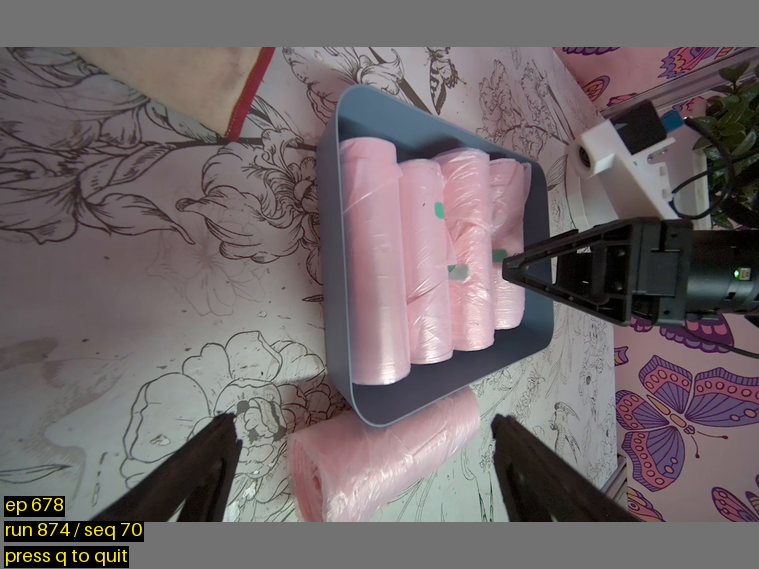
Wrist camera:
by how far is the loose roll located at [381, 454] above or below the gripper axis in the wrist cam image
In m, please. 0.059 meters down.
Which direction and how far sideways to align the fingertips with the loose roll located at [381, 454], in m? 0.008 meters right.
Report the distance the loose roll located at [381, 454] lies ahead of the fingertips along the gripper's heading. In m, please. 0.028 meters.
